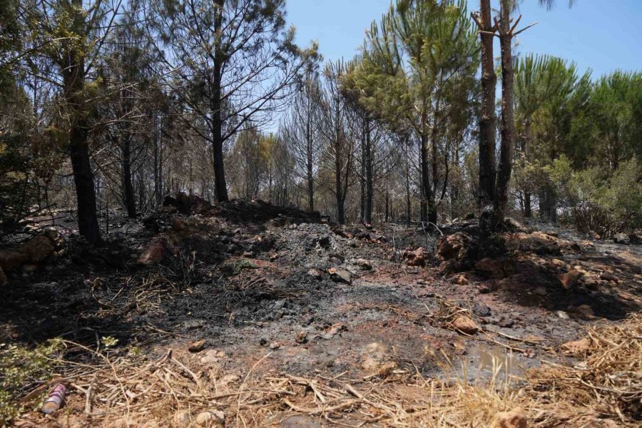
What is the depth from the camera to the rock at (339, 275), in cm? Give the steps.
Edges: (327, 271), (352, 276)
Actual size across the view ~ 35.5 cm
Apparent size = sqrt((352 - 327)**2 + (276 - 271)**2) = 25 px
Focal length ~ 380 px
Distance from the camera = focal length * actual size / apparent size = 380 * 35.5 / 25 = 539.6 cm
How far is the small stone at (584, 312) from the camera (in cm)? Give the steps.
Edges: (572, 309), (594, 313)
Actual size across the view ~ 23.5 cm
Apparent size = sqrt((594 - 572)**2 + (313 - 309)**2) = 22 px
Distance from the camera = focal length * actual size / apparent size = 380 * 23.5 / 22 = 405.9 cm
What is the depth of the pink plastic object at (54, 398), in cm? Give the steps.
Edges: (64, 383), (46, 413)
Actual size across the view ~ 21.6 cm
Apparent size = sqrt((64 - 46)**2 + (413 - 383)**2) = 35 px
Distance from the camera = focal length * actual size / apparent size = 380 * 21.6 / 35 = 234.5 cm
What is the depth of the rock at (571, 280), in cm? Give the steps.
Edges: (561, 285), (581, 272)
Actual size across the view ~ 29.1 cm
Apparent size = sqrt((581 - 561)**2 + (285 - 272)**2) = 24 px
Distance from the camera = focal length * actual size / apparent size = 380 * 29.1 / 24 = 460.8 cm
